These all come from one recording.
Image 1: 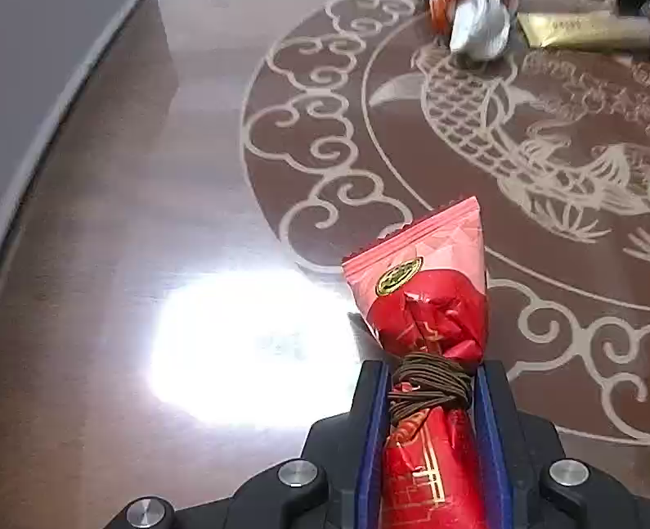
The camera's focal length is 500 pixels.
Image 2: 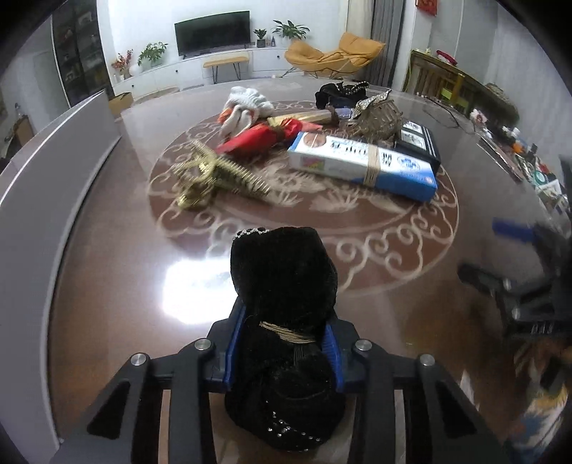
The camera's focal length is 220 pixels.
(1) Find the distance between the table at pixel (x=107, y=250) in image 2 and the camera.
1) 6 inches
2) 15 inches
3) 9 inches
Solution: 1)
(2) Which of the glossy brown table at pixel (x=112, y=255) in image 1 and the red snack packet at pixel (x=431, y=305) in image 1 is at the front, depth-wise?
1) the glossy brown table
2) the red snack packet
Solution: 2)
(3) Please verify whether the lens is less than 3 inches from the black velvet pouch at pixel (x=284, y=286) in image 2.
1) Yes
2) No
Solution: 2)
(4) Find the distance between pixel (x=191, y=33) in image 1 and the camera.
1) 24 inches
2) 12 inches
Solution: 2)
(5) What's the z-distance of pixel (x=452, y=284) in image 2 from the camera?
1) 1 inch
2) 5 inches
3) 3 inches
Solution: 2)
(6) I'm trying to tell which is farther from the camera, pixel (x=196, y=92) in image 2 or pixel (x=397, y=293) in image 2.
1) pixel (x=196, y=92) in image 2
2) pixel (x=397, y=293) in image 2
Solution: 1)
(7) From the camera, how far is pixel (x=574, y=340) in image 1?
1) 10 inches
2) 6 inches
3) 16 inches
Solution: 2)
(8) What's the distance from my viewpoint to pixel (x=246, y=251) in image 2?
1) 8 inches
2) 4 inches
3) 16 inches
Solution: 2)
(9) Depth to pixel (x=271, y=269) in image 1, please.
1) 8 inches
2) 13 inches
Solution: 1)
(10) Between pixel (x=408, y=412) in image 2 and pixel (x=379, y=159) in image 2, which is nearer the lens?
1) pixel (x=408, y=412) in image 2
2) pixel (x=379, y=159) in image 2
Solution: 1)
